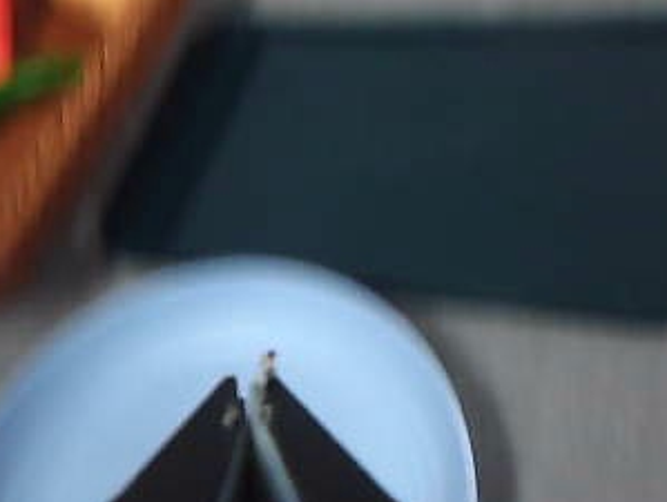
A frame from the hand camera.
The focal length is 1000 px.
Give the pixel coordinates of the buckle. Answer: I'd need a view that shows the buckle, and this one doesn't.
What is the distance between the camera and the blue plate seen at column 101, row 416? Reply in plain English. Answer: The blue plate seen at column 101, row 416 sits about 41.8 cm away.
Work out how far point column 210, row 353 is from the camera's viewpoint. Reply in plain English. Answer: It's about 41.7 cm away.
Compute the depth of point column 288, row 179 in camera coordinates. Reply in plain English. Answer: Close to 46.0 cm.
